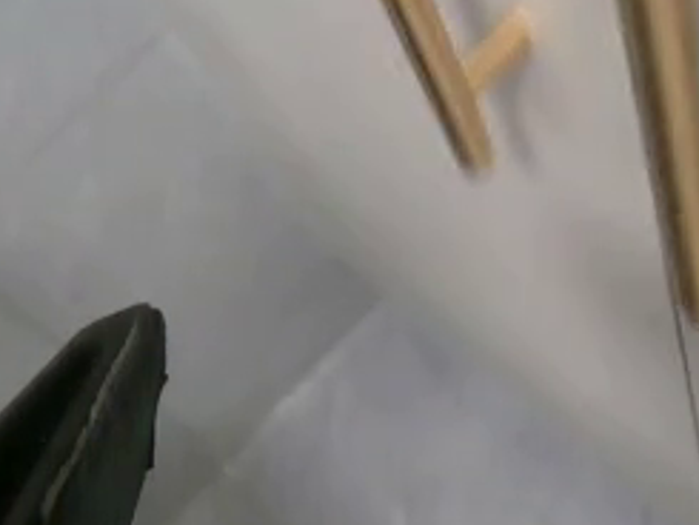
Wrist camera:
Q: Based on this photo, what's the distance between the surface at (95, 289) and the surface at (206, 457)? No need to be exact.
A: 258 millimetres
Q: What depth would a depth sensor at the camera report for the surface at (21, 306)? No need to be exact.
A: 712 millimetres
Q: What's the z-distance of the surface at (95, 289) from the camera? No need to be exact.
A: 738 millimetres
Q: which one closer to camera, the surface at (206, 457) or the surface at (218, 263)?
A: The surface at (218, 263)
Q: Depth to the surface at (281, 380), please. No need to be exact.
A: 930 millimetres
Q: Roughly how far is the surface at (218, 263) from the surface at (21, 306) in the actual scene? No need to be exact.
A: 161 millimetres
